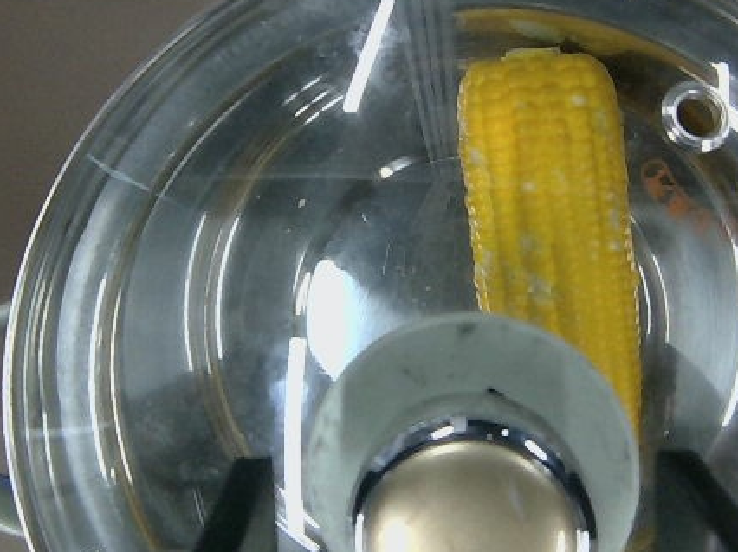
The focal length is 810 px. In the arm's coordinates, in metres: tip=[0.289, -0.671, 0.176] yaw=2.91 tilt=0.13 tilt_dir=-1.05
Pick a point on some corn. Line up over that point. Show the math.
Corn: pixel (543, 156)
Spot straight below the gripper: (461, 485)
Error right in the picture ≈ 0.023 m
Error up in the picture ≈ 0.067 m
Picture right, in the arm's axes = (cos(yaw), sin(yaw)) = (cos(2.91), sin(2.91)) = (-0.973, 0.230)
Picture up, in the arm's axes = (-sin(yaw), cos(yaw)) = (-0.230, -0.973)
Move = error right * picture right + error up * picture up = 0.023 * (-0.973, 0.230) + 0.067 * (-0.230, -0.973) = (-0.038, -0.060) m
Goal = tip + move = (0.289, -0.671) + (-0.038, -0.060) = (0.251, -0.731) m
Distance to move = sqrt((-0.038)^2 + (-0.060)^2) = 0.071 m
Lined up already (within 0.02 m)? 0.071 >= 0.02, so no
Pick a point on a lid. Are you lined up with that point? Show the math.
Lid: pixel (253, 217)
Spot straight below the gripper: (461, 485)
Error right in the picture ≈ -0.072 m
Error up in the picture ≈ 0.050 m
Picture right, in the arm's axes = (cos(yaw), sin(yaw)) = (cos(2.91), sin(2.91)) = (-0.973, 0.230)
Picture up, in the arm's axes = (-sin(yaw), cos(yaw)) = (-0.230, -0.973)
Move = error right * picture right + error up * picture up = -0.072 * (-0.973, 0.230) + 0.050 * (-0.230, -0.973) = (0.059, -0.065) m
Goal = tip + move = (0.289, -0.671) + (0.059, -0.065) = (0.348, -0.736) m
Distance to move = sqrt(0.059^2 + (-0.065)^2) = 0.088 m
Lined up (within 0.02 m)? 0.088 >= 0.02, so no
